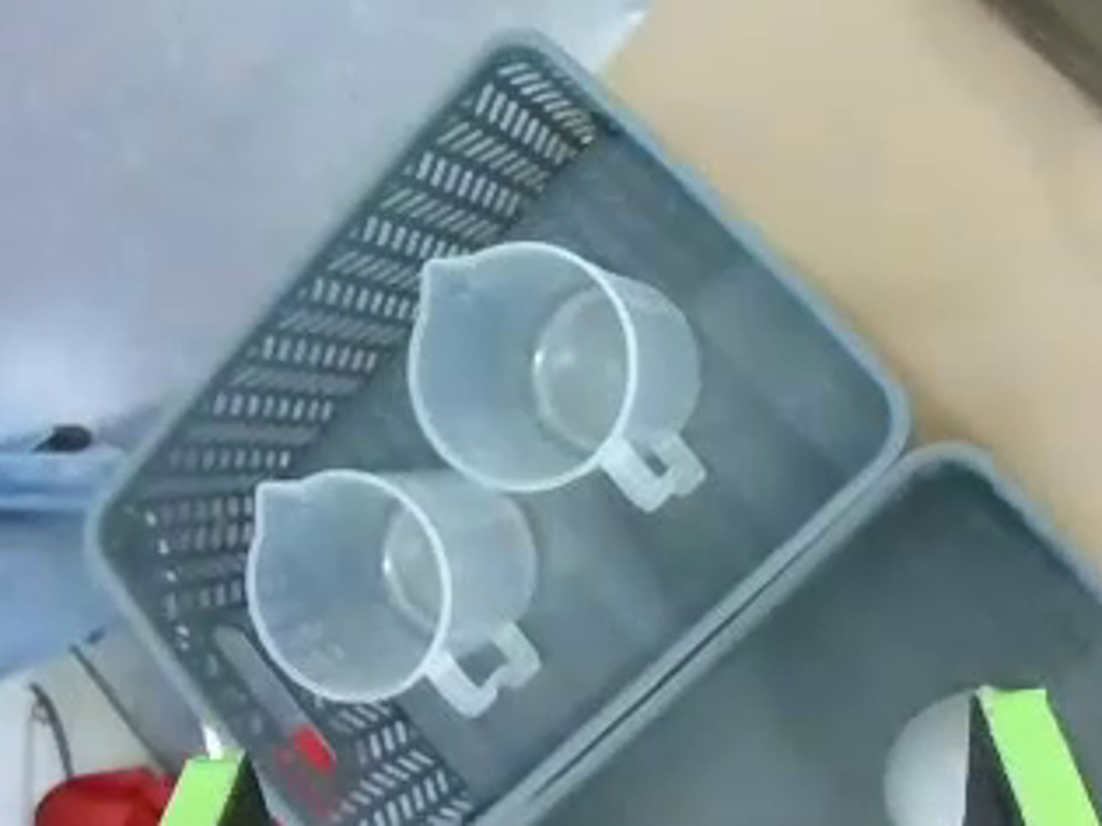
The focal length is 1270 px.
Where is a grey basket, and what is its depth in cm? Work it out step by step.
Location: (795, 425)
Opposite edges: (232, 734), (729, 217)
Size in the image = sqrt((729 - 232)^2 + (734 - 217)^2) = 717 px
True size: about 32.1 cm
Distance = focal length * true size / size in the image = 1270 * 32.1 / 717 = 56.9 cm
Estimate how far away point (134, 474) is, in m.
0.55
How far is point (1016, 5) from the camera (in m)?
0.50
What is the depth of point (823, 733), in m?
0.55
